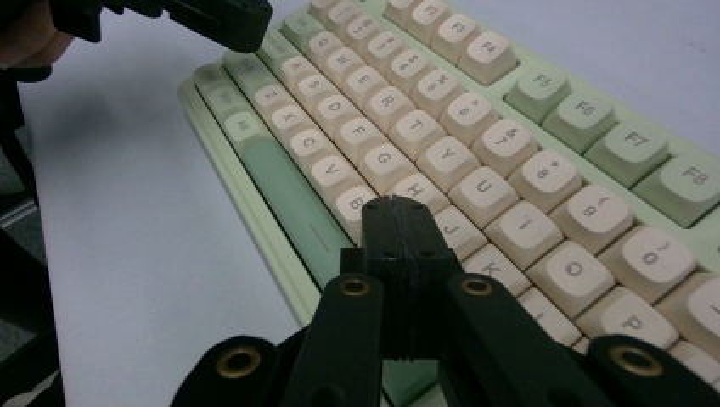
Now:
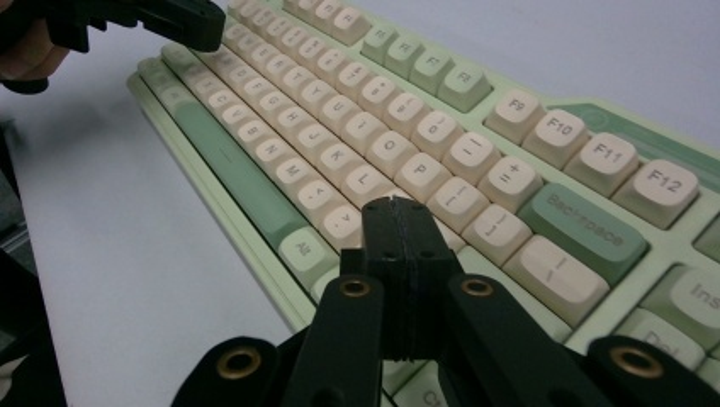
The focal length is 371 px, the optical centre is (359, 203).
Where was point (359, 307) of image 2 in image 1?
on the gripper
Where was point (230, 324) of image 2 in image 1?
out of view
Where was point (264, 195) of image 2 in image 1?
hidden
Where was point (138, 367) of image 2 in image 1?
out of view
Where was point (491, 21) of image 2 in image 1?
[659, 59]
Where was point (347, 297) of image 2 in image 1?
on the gripper
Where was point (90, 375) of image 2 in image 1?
out of view
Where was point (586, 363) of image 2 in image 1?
on the gripper
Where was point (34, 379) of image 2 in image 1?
out of view
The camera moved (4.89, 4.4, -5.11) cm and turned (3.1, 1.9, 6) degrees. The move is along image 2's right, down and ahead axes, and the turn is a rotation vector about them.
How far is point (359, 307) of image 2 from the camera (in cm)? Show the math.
Match in image 1: it moves with the camera, so can't triangulate
Depth by eye ≈ 6.2 cm
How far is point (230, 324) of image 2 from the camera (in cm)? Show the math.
Match in image 1: out of view, so can't triangulate
Depth by eye ≈ 16.2 cm
